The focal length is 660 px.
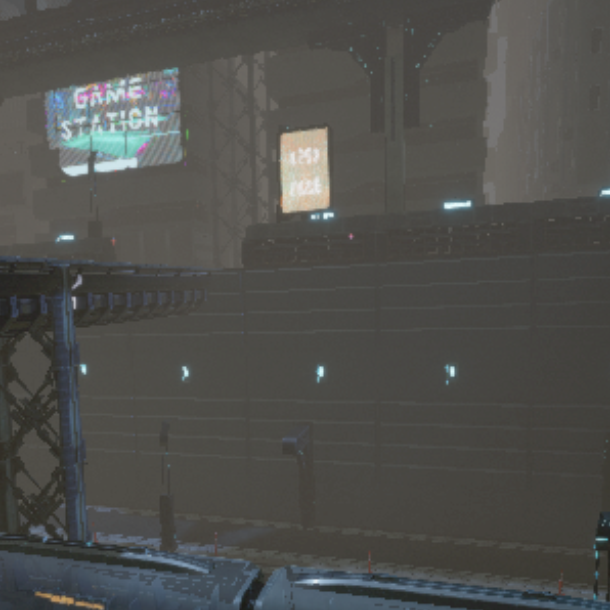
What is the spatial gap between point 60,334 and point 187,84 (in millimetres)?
27927

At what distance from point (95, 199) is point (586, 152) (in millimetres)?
29600

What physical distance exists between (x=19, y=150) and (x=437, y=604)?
168ft

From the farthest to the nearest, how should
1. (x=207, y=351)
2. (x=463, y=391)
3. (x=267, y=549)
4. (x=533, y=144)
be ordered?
(x=533, y=144), (x=207, y=351), (x=463, y=391), (x=267, y=549)

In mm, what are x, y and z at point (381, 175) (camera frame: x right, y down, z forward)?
(3997, -7190, 39997)

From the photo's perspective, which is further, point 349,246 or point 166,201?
point 166,201

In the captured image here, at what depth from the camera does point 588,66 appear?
41422mm

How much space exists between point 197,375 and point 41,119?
79.4 ft

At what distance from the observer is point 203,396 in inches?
1243

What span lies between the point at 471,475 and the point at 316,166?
20408mm

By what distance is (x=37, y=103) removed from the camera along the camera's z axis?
44.2m

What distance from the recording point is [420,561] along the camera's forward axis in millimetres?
26433

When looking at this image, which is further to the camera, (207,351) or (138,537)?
(207,351)

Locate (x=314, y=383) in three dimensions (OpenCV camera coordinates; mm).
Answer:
(263, 3704, 30325)

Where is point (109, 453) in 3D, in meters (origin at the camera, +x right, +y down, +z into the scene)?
(-10.17, 7.72, 32.22)

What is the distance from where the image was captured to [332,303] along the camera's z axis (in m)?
29.9

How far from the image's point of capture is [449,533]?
96.3ft

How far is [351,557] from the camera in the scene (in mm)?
26639

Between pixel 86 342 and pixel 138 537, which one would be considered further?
pixel 86 342

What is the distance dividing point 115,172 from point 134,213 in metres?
3.03

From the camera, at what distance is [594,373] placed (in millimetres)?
28212

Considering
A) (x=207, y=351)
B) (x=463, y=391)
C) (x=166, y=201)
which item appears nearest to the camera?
(x=463, y=391)

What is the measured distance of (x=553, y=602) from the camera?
12.5 meters
